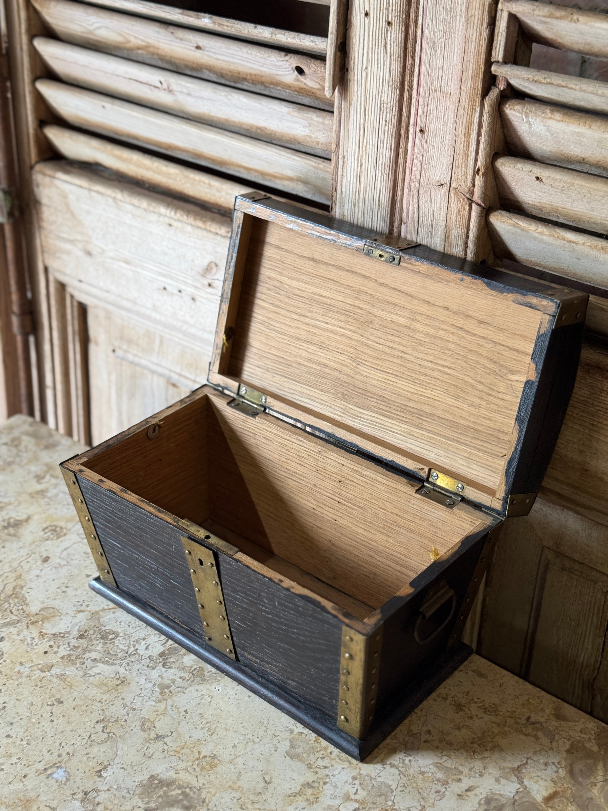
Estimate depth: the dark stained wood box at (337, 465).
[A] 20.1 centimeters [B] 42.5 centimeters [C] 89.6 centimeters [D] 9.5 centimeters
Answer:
C
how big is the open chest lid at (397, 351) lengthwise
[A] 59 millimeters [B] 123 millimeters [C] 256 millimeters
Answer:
C
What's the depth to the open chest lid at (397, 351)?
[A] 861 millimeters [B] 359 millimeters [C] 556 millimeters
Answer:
A
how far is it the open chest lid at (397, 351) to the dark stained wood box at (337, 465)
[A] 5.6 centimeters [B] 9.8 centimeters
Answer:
B
